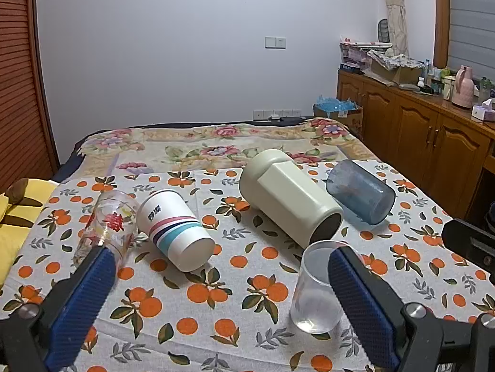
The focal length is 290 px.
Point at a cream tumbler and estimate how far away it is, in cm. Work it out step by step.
Pixel: (286, 203)
Opposite edges: (271, 220), (309, 178)
Apparent span = sqrt((309 - 271)^2 + (220 - 178)^2) = 57 px
True span ≈ 7.2 cm
Depth = focal length * true span / apparent span = 290 * 7.2 / 57 = 36.6 cm
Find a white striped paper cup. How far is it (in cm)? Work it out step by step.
Pixel: (173, 228)
Opposite edges: (146, 197), (202, 265)
Apparent span = sqrt((202 - 146)^2 + (265 - 197)^2) = 88 px
True span ≈ 10.2 cm
Depth = focal length * true span / apparent span = 290 * 10.2 / 88 = 33.6 cm
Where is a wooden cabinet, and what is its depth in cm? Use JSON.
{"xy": [439, 134], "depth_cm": 126.7}
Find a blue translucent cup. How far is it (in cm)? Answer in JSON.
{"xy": [360, 196], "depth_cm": 38.4}
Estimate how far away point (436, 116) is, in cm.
127.3
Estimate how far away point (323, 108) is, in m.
2.013
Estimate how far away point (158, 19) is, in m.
1.901
